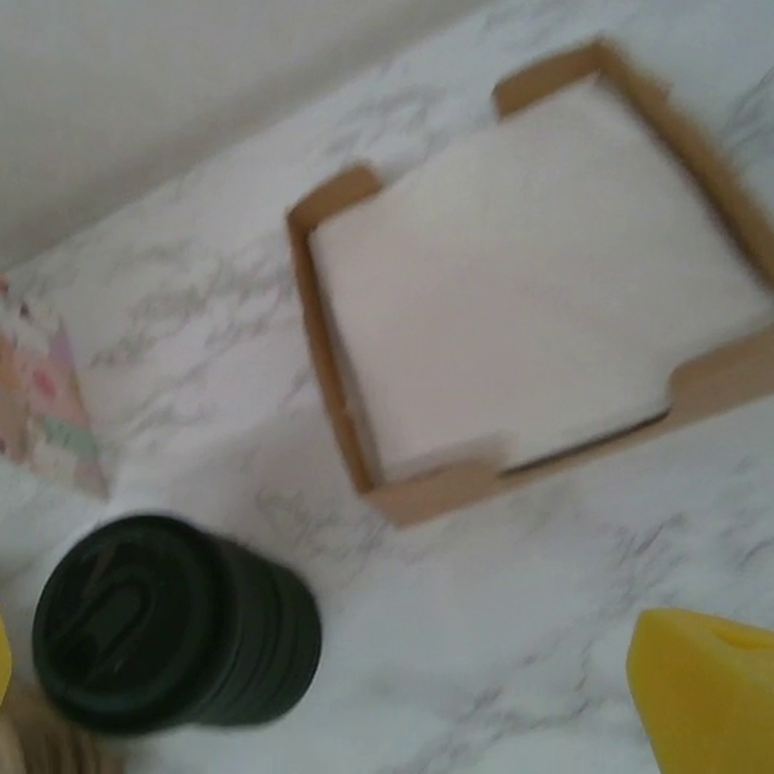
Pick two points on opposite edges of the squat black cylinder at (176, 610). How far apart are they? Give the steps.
Physical size ≈ 7.8 cm
Edges: (176, 520), (176, 724)
Size in the image = 724 − 520 = 204 px
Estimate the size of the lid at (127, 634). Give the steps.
Physical size ≈ 8.3 cm
Edges: (125, 731), (131, 517)
Size in the image = √((131 − 125)² + (731 − 517)²) = 214 px
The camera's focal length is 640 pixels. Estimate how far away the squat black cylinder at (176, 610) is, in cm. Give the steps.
Distance = focal length × physical size ÷ size in the image = 640 × 7.8 ÷ 204 = 24.5 cm
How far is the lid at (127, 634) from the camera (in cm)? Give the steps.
Distance = focal length × physical size ÷ size in the image = 640 × 8.3 ÷ 214 = 24.8 cm
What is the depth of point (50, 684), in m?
0.242
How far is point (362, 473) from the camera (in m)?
0.319
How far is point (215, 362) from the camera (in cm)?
45.6
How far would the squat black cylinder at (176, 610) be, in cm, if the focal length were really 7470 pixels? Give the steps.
Distance = focal length × physical size ÷ size in the image = 7470 × 7.8 ÷ 204 = 285.6 cm
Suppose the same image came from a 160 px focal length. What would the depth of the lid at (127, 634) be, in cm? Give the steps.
Distance = focal length × physical size ÷ size in the image = 160 × 8.3 ÷ 214 = 6.2 cm
